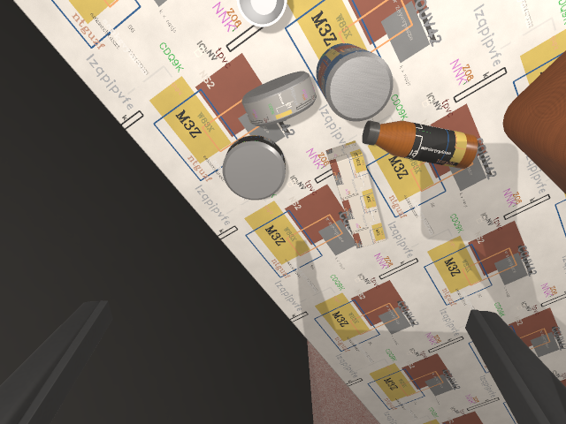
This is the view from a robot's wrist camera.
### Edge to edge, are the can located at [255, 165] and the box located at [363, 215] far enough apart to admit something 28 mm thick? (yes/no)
Yes

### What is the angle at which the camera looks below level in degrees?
62

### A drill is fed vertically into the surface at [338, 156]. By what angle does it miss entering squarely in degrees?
89

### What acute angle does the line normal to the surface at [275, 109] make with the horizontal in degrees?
83

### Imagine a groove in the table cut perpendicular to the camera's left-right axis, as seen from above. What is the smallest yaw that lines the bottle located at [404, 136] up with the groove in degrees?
79

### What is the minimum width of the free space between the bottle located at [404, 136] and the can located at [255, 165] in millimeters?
106

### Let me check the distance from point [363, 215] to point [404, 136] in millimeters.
116

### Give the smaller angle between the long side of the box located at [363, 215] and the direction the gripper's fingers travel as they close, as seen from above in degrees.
70

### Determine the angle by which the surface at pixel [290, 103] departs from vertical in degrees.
72

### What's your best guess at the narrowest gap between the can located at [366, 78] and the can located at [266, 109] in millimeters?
7

